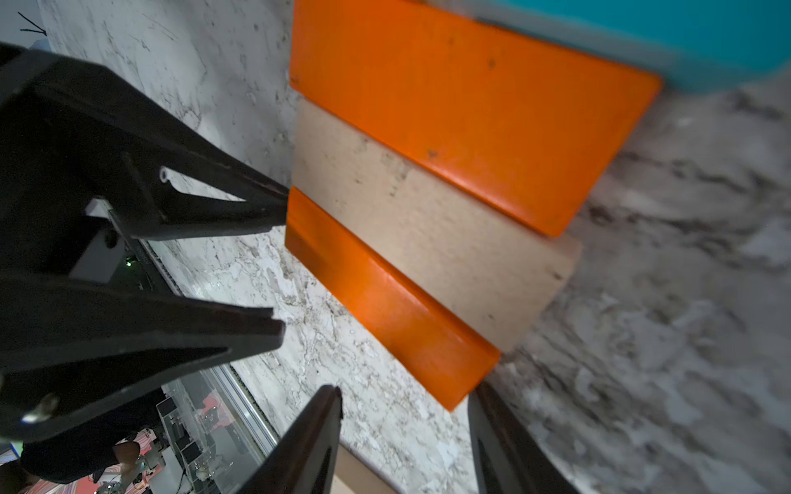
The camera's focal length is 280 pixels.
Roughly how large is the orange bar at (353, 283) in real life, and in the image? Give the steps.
Physical size ≈ 8.4 cm
Endpoints: (286, 230), (477, 383)
Size in the image = √((477 - 286)² + (383 - 230)²) = 245 px
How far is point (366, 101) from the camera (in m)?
0.07
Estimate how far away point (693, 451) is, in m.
0.06
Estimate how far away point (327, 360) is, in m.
0.15
